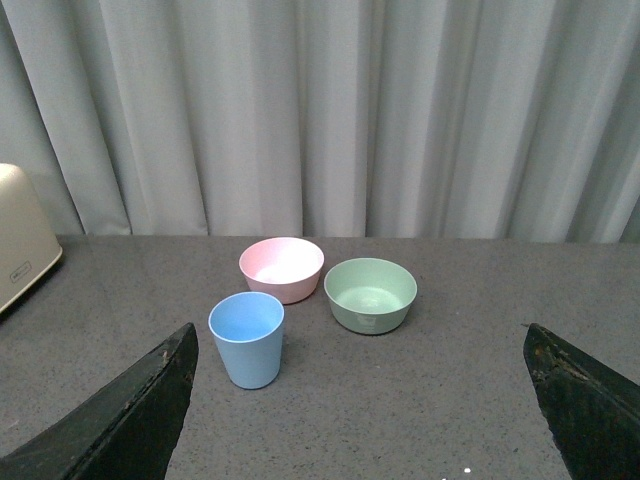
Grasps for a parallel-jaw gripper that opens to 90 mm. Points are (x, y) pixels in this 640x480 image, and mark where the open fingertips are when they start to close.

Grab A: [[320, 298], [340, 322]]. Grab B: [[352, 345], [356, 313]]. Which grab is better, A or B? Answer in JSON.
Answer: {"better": "B", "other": "too_narrow"}

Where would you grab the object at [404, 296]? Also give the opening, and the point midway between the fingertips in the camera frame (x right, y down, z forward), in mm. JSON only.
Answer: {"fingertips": [[308, 312], [350, 307]], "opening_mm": 55, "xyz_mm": [12, 84, 514]}

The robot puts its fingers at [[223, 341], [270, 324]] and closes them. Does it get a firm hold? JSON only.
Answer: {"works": false, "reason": "too_narrow"}

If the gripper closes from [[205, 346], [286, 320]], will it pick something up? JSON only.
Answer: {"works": true}

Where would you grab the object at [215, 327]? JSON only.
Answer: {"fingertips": [[206, 342], [291, 328]]}

